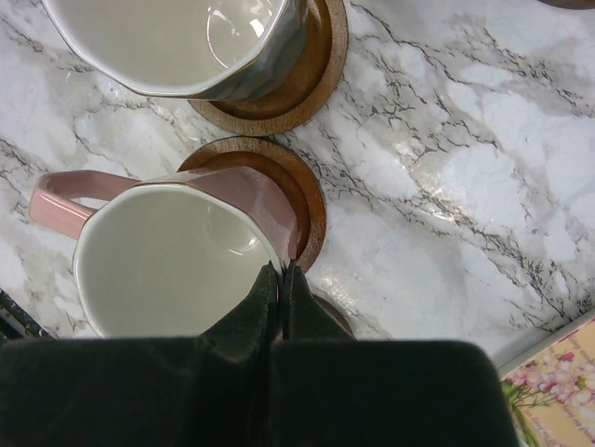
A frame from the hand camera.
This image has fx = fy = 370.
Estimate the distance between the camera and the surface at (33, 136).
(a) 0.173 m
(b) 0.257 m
b
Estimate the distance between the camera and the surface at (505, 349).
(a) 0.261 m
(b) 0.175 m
a
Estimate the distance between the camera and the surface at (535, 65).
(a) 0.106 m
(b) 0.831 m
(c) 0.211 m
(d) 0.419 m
c
